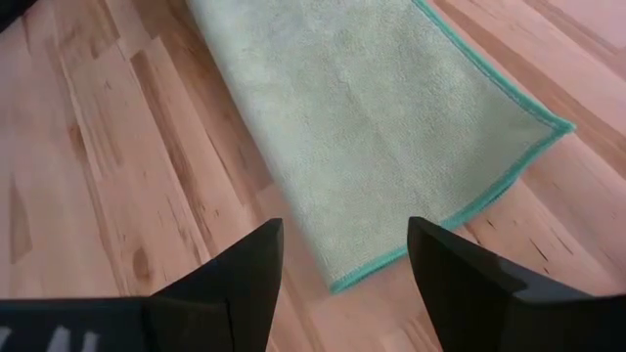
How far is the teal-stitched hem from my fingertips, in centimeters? 15.8 centimetres
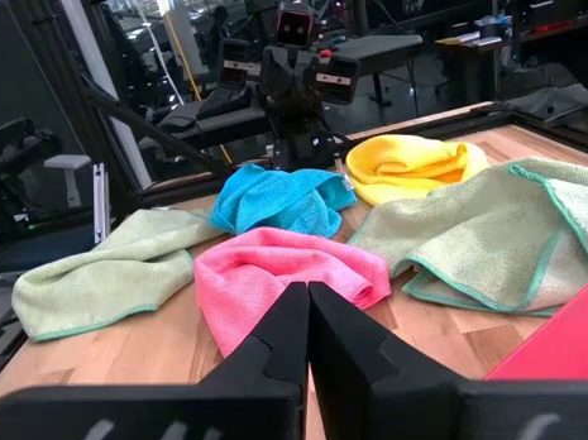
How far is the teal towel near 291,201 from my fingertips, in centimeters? 42.6 centimetres
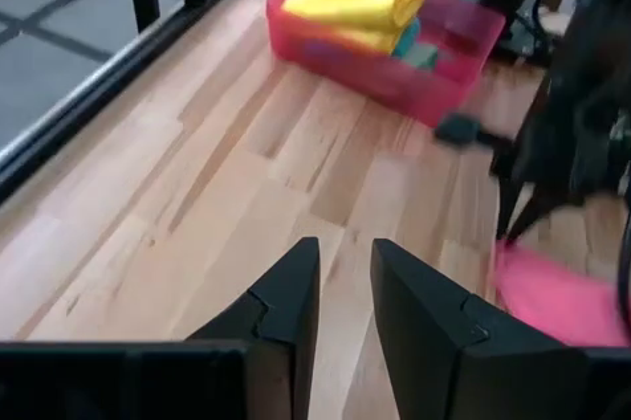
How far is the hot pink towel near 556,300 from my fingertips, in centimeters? 32.8 centimetres
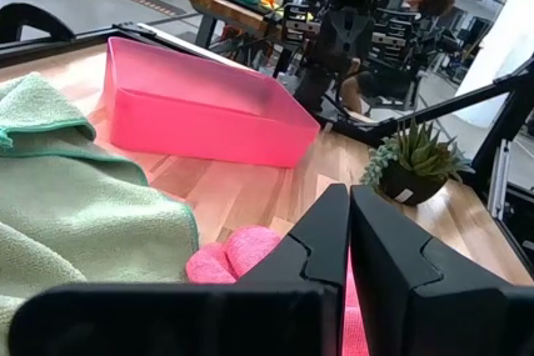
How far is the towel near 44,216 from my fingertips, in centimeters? 25.9 centimetres
